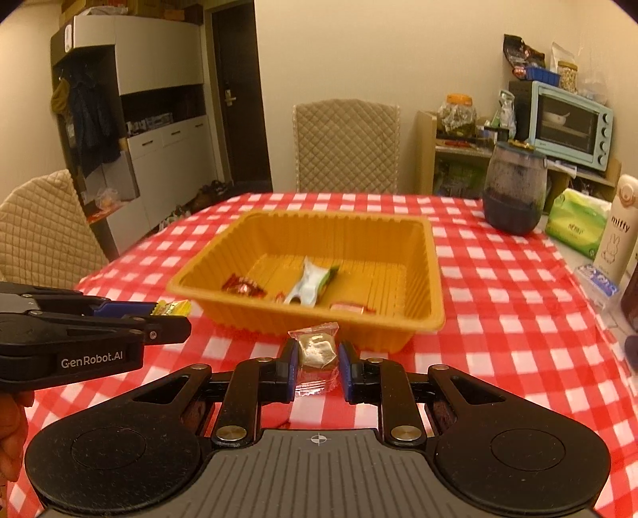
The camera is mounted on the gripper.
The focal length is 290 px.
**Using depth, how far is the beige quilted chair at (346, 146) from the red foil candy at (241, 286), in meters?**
0.955 meters

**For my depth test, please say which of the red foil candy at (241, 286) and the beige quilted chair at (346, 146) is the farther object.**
the beige quilted chair

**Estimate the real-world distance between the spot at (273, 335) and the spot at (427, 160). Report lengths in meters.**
0.973 meters

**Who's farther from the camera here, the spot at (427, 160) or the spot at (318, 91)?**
the spot at (318, 91)

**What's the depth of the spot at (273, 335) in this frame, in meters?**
0.315 meters

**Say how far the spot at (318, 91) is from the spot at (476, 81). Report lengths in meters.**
0.751 meters

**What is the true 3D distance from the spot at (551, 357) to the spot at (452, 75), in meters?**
1.312 meters

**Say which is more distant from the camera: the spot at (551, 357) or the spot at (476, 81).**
the spot at (476, 81)

